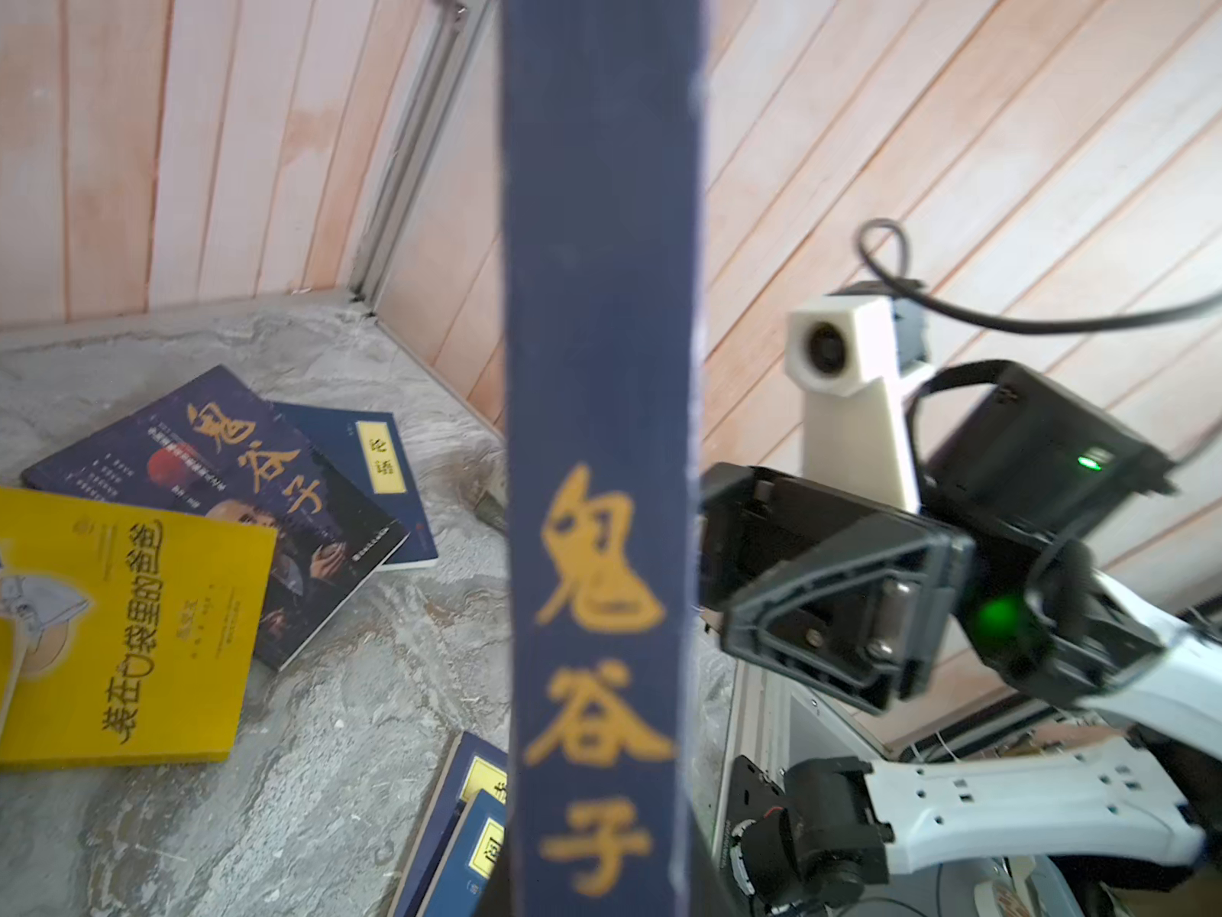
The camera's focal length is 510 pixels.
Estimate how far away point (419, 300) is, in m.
0.719
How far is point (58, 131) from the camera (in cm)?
36.3
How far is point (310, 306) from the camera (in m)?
0.617
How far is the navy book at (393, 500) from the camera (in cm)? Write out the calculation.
Real size ≈ 18.7 cm
Edges: (332, 409), (435, 562)
Size in pixels = √((435 - 332)² + (562 - 409)²) = 184 px
Depth = focal length · real size / size in pixels = 510 · 18.7 / 184 = 51.8 cm
